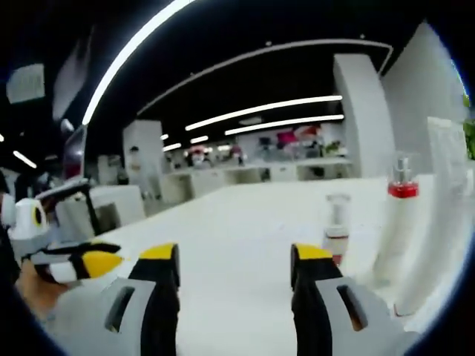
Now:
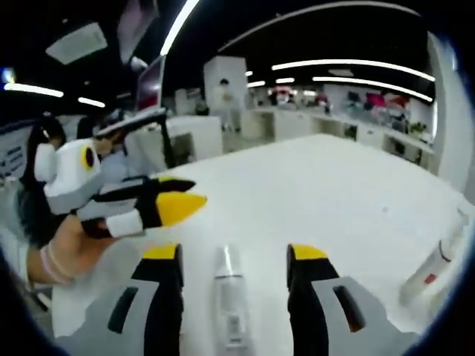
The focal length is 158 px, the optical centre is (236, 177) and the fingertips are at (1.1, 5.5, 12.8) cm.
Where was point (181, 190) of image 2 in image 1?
[107, 251]
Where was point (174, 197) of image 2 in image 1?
[97, 255]
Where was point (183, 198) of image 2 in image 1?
[104, 256]
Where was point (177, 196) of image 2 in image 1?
[100, 254]
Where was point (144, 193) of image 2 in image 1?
[76, 250]
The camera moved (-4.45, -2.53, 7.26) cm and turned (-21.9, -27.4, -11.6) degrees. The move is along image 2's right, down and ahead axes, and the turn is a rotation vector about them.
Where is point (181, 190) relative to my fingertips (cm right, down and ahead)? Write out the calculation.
In image 1: (107, 251)
Lens distortion: too large to triangulate
Depth: about 20.3 cm
Right of the camera: about -7.4 cm
Down from the camera: about 1.9 cm
From the fingertips = (right, down, depth) - fingertips = (-7.4, 1.9, 20.3) - (1.1, 5.5, 12.8) = (-8.5, -3.6, 7.5) cm
Would closing now pinch that exact spot? no
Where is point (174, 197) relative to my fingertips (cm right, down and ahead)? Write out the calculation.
In image 1: (97, 255)
Lens distortion: too large to triangulate
Depth: about 13.3 cm
Right of the camera: about -5.6 cm
Down from the camera: about 1.9 cm
From the fingertips = (right, down, depth) - fingertips = (-5.6, 1.9, 13.3) - (1.1, 5.5, 12.8) = (-6.7, -3.6, 0.5) cm
Would closing now pinch that exact spot? no
